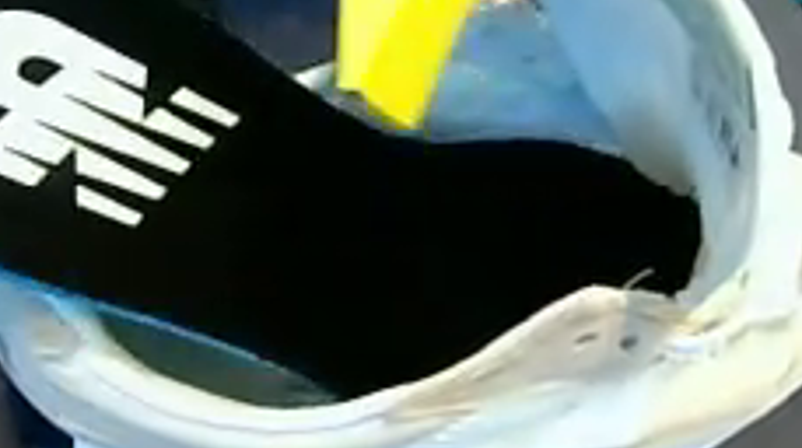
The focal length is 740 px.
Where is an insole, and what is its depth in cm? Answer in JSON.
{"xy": [12, 96], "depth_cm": 8.9}
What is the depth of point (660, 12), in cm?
12.4
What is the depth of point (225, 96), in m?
0.12
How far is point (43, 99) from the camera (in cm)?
9.3
